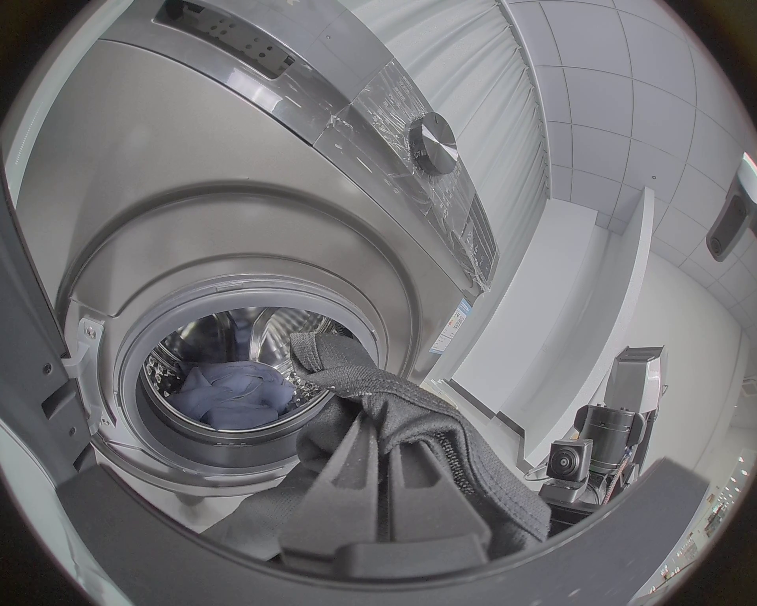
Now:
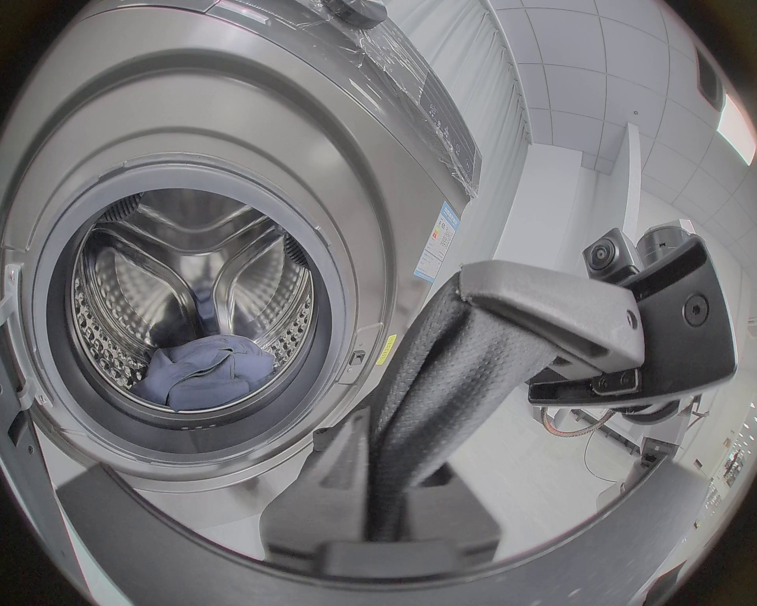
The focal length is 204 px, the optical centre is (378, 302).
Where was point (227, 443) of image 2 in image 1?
[258, 461]
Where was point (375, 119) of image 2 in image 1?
[426, 251]
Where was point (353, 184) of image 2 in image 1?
[401, 295]
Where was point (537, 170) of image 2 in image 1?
[552, 226]
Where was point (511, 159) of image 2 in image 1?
[528, 214]
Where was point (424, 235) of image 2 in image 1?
[442, 324]
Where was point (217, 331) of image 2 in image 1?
[246, 355]
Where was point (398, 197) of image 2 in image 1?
[430, 302]
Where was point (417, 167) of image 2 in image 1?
[448, 280]
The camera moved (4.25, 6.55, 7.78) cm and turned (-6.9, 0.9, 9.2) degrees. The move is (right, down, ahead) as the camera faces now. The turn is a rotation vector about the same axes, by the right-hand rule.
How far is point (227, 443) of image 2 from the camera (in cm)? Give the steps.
In image 1: (258, 461)
Lens distortion: too large to triangulate
Estimated depth ≈ 19.5 cm
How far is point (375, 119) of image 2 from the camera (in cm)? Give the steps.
In image 1: (426, 251)
Lens distortion: too large to triangulate
Estimated depth ≈ 14.0 cm
